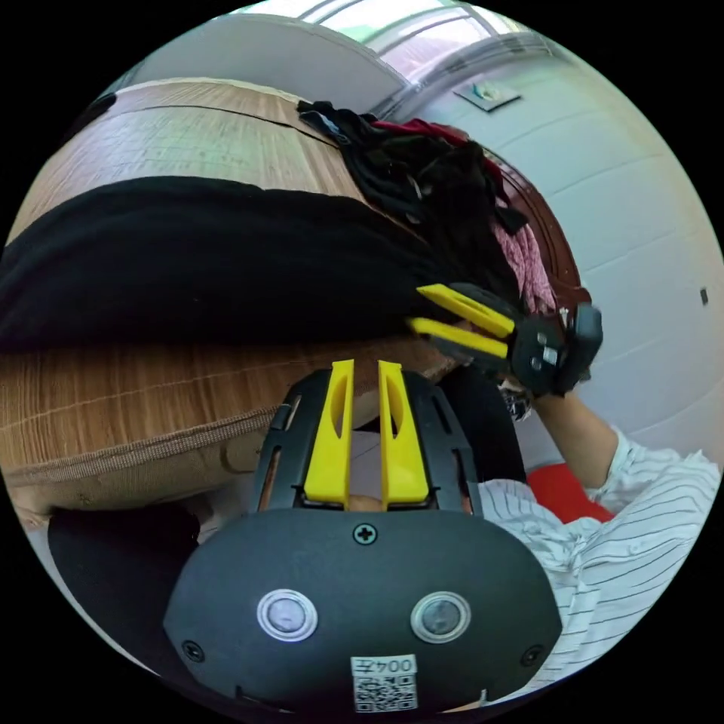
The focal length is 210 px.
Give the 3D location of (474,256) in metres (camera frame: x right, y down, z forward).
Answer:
(0.336, -0.351, 0.566)

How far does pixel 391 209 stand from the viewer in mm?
460

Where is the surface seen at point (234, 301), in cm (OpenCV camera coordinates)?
(-9.7, -4.9, 13.3)

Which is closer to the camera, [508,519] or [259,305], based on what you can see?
[259,305]

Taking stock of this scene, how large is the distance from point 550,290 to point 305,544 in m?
1.080

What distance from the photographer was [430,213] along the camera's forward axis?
20.47 inches

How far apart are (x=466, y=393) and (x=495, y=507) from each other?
0.240 metres

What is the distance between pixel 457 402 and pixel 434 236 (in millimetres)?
488

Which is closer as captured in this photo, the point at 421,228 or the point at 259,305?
the point at 259,305

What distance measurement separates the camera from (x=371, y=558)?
4.0 centimetres

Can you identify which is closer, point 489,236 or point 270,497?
point 270,497

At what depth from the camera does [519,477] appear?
1.003 feet

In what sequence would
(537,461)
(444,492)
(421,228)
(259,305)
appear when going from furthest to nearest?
(537,461) → (421,228) → (259,305) → (444,492)

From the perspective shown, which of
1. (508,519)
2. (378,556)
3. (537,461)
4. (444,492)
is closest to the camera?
(378,556)

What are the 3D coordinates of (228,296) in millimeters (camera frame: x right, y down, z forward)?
(-100, -52, 129)

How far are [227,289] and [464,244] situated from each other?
66.9 cm

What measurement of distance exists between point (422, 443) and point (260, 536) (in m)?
0.063

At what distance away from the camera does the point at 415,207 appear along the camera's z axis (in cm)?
50.0

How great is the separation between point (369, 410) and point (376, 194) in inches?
20.21

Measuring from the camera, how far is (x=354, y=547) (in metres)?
0.042

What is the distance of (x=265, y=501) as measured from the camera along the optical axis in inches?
2.32

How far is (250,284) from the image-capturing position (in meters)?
0.138

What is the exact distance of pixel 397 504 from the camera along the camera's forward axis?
0.060 m
